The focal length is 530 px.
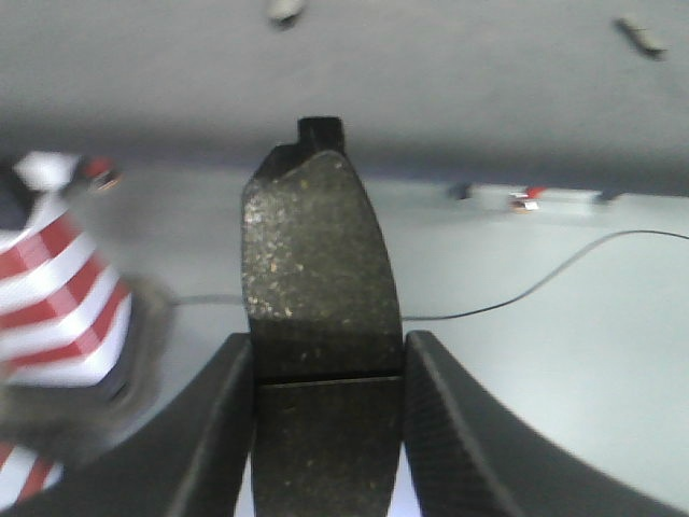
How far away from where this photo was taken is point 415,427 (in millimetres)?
109

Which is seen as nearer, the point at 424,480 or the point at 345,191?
the point at 424,480

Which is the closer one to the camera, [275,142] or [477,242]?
[275,142]

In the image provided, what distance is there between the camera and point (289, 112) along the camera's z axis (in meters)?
0.645

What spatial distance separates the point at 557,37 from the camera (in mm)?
792

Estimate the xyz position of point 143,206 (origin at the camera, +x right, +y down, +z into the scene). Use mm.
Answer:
(-552, -87, 1561)

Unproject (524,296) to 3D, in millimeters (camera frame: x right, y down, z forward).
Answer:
(551, 174, 1527)

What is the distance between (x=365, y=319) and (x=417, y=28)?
728mm

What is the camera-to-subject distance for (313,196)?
0.131 m

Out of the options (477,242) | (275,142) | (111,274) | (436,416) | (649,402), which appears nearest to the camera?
(436,416)

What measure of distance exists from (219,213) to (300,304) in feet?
4.855

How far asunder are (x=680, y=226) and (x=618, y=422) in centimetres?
75.2

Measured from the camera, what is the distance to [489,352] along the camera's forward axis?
141.0cm

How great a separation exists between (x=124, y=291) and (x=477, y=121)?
90.5cm

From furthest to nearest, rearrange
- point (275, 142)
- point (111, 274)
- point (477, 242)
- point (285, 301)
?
point (477, 242)
point (111, 274)
point (275, 142)
point (285, 301)

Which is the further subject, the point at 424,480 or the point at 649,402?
the point at 649,402

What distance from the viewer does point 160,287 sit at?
1403 mm

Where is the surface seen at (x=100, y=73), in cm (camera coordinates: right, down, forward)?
(-28.5, -20.0, 65.9)

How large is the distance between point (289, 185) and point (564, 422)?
1.403 m

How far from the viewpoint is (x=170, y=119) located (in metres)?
0.628

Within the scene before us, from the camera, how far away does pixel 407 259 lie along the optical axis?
5.116ft

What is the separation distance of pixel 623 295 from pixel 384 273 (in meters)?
1.662

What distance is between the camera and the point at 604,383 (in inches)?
54.71
